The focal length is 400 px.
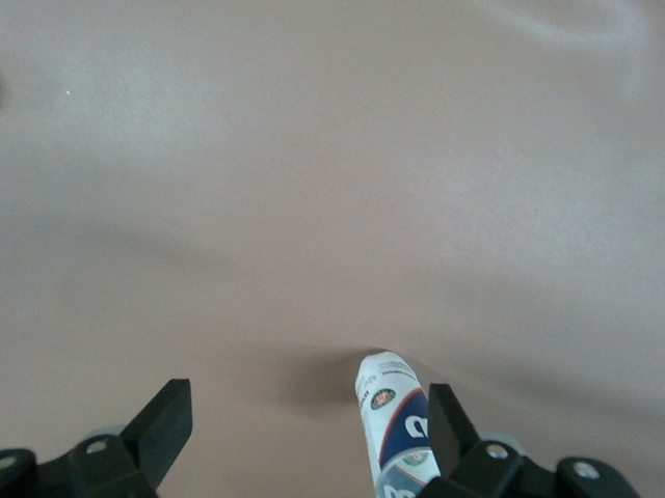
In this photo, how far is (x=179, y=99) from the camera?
17.99 inches

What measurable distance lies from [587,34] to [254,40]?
38.3 centimetres

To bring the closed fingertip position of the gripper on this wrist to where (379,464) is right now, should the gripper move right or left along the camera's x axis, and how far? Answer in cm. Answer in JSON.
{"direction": "right", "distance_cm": 4.5}

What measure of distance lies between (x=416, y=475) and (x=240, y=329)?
27.6cm

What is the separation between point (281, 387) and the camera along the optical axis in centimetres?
51.4

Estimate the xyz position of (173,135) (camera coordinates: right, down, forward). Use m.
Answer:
(-0.188, -0.137, 0.463)

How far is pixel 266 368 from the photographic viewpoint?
0.509 meters

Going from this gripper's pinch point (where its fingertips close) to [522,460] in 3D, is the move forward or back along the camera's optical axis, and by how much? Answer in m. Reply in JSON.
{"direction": "back", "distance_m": 0.059}

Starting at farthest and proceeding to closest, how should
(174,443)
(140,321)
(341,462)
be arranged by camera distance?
(341,462) → (140,321) → (174,443)

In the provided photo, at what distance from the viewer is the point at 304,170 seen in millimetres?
474

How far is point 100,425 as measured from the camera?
51.3 cm

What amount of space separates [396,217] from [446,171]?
0.080m

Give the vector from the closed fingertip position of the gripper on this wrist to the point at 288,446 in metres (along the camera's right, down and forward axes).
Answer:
(-0.052, 0.192, 0.362)

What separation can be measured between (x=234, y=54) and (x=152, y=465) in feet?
1.454

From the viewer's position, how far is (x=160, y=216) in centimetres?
47.6

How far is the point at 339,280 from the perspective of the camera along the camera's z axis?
49.5cm

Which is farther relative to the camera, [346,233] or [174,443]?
[346,233]

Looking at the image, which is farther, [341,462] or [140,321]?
[341,462]

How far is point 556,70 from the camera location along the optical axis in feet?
1.527

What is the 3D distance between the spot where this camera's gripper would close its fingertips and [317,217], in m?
0.336

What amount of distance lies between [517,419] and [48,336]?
0.611 m

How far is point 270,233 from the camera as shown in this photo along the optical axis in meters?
0.484

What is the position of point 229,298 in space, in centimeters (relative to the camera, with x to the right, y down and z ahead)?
(-13.1, 5.5, 49.4)

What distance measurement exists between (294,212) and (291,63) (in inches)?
6.63

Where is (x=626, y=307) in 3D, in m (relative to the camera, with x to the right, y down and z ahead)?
(0.373, 0.070, 0.513)

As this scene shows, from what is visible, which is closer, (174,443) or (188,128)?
(174,443)

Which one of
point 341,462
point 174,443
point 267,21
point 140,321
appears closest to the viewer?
point 174,443
